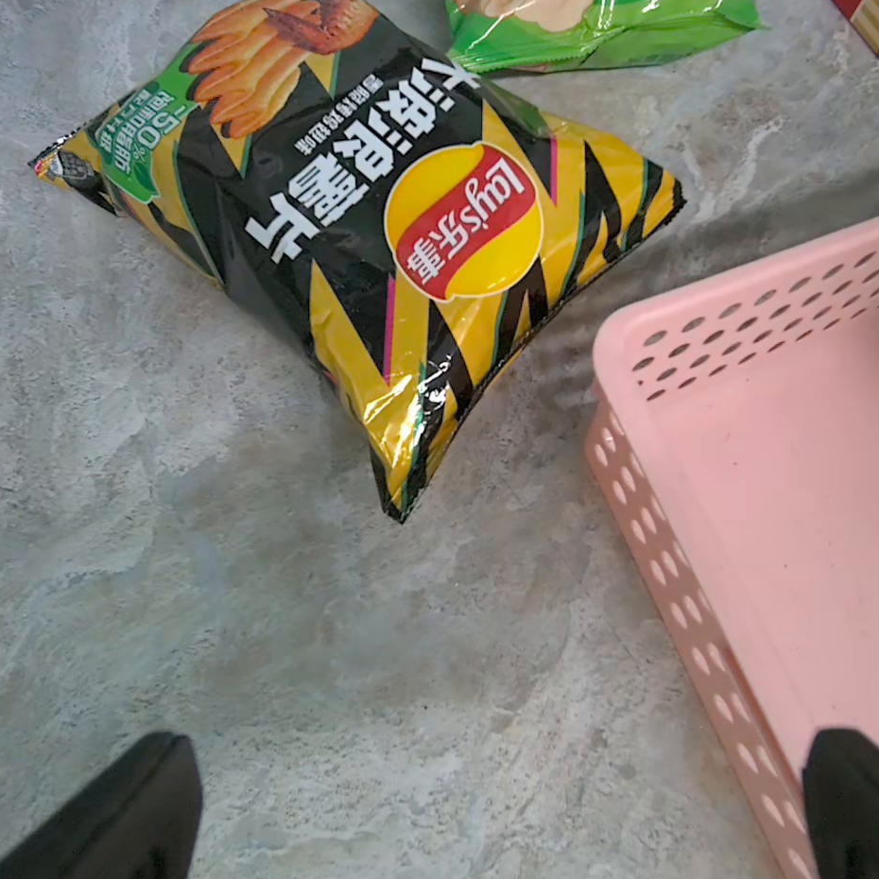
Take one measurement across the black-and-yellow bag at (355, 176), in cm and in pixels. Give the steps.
Actual size ≈ 18.2 cm
Endpoints: (202, 27), (526, 341)
Size in pixels = √((526 - 202)² + (341 - 27)²) = 451 px
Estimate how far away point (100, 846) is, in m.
0.073
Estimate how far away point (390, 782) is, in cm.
21.2
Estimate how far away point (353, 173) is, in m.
0.230
